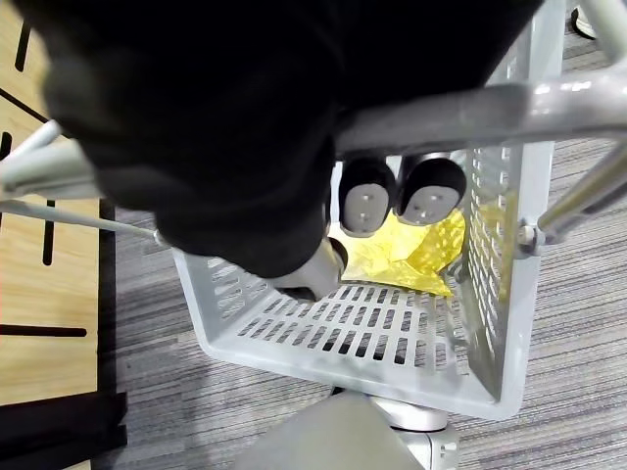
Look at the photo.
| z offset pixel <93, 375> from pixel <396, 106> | 24 inches |
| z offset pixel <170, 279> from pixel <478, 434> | 7 inches |
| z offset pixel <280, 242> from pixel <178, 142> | 1 inch |
